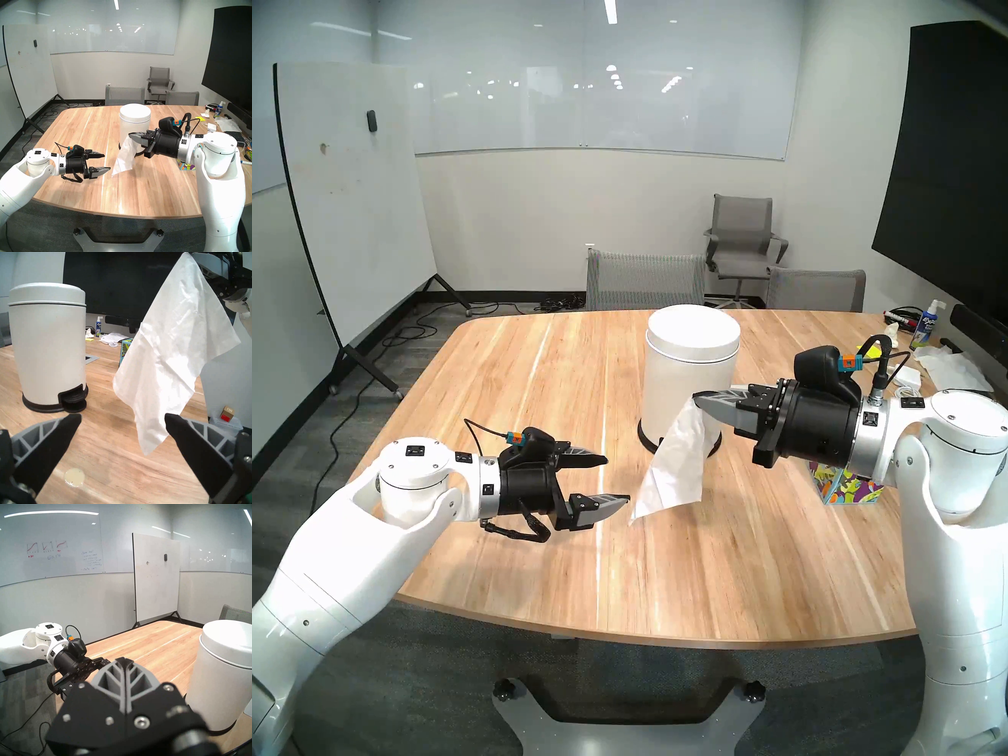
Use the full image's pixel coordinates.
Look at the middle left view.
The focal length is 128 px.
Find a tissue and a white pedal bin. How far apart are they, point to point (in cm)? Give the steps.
Tissue: at (171, 346), depth ≈ 14.1 cm
White pedal bin: at (48, 346), depth ≈ 22.7 cm
Gap in the image plane ≈ 19.8 cm
Depth gap = 22.7 - 14.1 = 8.6 cm
Straight-line distance = sqrt(gap in the image plane^2 + depth gap^2) = sqrt(19.8^2 + 8.6^2) = 21.6 cm
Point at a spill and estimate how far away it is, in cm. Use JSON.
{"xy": [73, 476], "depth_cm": 17.9}
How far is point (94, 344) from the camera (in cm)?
94.5
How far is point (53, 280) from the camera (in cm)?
133.9
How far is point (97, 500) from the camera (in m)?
0.155
